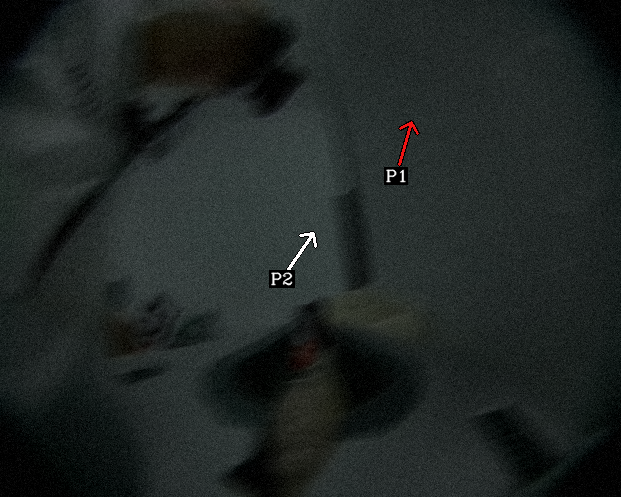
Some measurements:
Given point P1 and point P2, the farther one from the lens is point P2.
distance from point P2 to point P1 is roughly 894 millimetres
